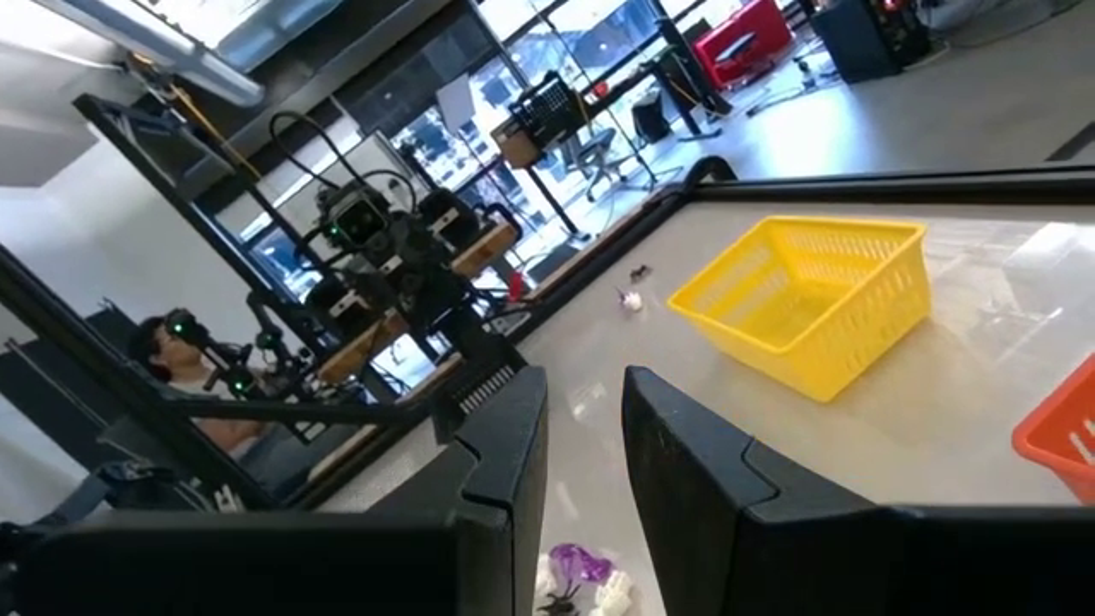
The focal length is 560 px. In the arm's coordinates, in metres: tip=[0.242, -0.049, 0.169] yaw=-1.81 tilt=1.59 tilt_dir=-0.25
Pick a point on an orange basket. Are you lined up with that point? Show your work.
Orange basket: pixel (1054, 433)
Going straight down, the gripper lands: below the image
Error right in the image: about 0.099 m
Error up in the image: about 0.060 m
Image right, in the arm's axes = (cos(yaw), sin(yaw)) = (cos(-1.81), sin(-1.81)) = (-0.237, -0.972)
Image up, in the arm's axes = (-sin(yaw), cos(yaw)) = (0.972, -0.237)
Move = error right * image right + error up * image up = 0.099 * (-0.237, -0.972) + 0.060 * (0.972, -0.237) = (0.035, -0.110) m
Target = tip + move = (0.242, -0.049) + (0.035, -0.110) = (0.277, -0.159) m
Length of the move = sqrt(0.035^2 + (-0.110)^2) = 0.115 m
Lined up (within 0.02 m)? 0.115 >= 0.02, so no
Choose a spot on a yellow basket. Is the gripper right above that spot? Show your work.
Yellow basket: pixel (804, 302)
Going straight down, the gripper lands: below the image
Error right in the image: about 0.098 m
Error up in the image: about 0.295 m
Image right, in the arm's axes = (cos(yaw), sin(yaw)) = (cos(-1.81), sin(-1.81)) = (-0.237, -0.972)
Image up, in the arm's axes = (-sin(yaw), cos(yaw)) = (0.972, -0.237)
Move = error right * image right + error up * image up = 0.098 * (-0.237, -0.972) + 0.295 * (0.972, -0.237) = (0.264, -0.165) m
Target = tip + move = (0.242, -0.049) + (0.264, -0.165) = (0.506, -0.214) m
Length of the move = sqrt(0.264^2 + (-0.165)^2) = 0.311 m
Lined up (within 0.02 m)? 0.311 >= 0.02, so no
